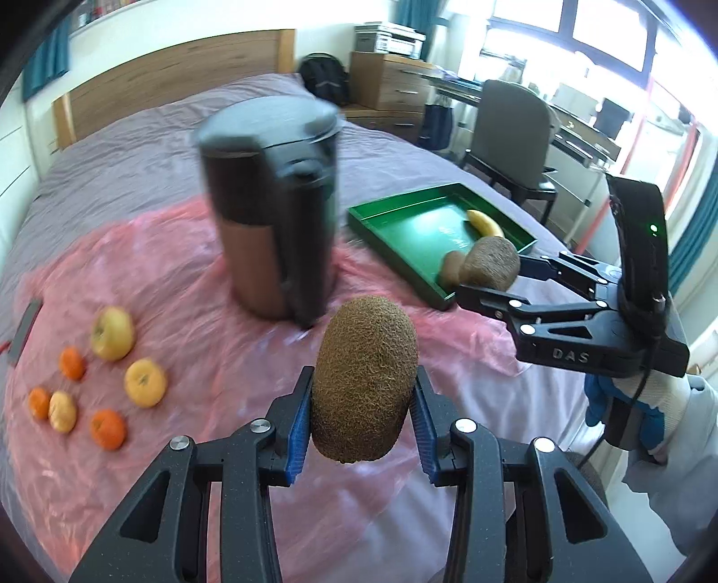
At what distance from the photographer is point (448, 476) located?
62 millimetres

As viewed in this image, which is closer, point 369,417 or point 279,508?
point 369,417

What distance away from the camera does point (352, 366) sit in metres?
0.095

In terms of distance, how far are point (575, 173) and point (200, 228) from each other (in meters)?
1.874

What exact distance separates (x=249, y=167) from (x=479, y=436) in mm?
196

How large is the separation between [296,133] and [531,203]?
2021mm

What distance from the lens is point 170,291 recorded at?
310 mm

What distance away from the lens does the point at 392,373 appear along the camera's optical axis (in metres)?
0.095

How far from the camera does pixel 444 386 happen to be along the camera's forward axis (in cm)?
26.8

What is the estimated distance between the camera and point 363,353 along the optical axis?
0.316ft

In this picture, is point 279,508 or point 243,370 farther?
point 243,370

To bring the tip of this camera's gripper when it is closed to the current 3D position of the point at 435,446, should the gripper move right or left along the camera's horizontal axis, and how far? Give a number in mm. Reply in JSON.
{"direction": "right", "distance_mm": 22}

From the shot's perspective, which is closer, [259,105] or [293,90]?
[259,105]

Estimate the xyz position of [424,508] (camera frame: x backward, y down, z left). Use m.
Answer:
(-0.204, 0.195, -0.061)

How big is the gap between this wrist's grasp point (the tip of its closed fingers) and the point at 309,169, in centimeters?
11.0

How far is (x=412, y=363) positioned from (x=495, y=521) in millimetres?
68

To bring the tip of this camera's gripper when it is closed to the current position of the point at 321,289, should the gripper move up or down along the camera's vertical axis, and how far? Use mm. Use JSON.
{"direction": "up", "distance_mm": 45}

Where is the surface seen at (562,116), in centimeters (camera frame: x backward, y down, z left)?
(-102.7, -112.6, -122.0)

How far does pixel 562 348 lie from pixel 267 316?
303 millimetres

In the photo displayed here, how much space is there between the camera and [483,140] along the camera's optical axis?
1.038 metres

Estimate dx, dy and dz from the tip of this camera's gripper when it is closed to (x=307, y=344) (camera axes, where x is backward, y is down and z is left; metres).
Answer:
(-0.163, 0.010, 0.057)

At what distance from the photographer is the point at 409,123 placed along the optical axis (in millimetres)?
1673

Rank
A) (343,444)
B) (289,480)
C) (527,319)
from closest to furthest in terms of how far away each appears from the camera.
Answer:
1. (289,480)
2. (343,444)
3. (527,319)

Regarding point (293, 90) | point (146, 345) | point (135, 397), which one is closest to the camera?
point (135, 397)

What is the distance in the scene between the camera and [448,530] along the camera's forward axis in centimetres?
19.1

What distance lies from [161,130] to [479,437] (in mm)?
1377

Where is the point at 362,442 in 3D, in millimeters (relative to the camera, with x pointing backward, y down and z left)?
(-88, 49, -1)
